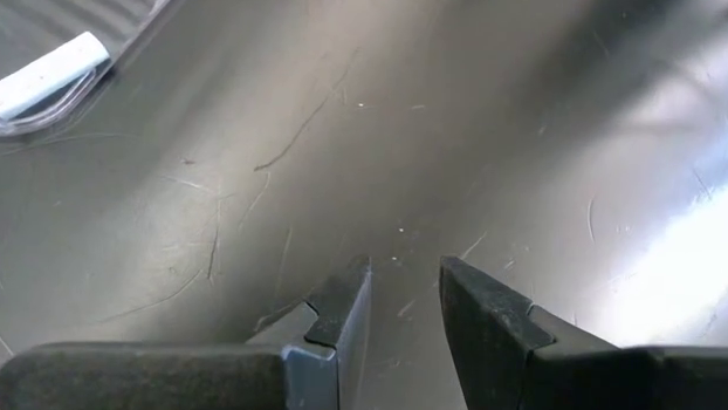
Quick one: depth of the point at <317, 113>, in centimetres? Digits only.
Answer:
17.8
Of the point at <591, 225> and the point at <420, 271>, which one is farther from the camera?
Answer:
point at <591, 225>
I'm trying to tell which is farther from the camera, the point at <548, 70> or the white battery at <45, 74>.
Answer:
point at <548, 70>
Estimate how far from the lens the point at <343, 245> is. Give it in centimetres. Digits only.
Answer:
16.8
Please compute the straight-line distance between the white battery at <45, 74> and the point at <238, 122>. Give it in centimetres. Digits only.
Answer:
6.7
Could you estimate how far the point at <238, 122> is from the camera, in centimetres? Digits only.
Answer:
16.6
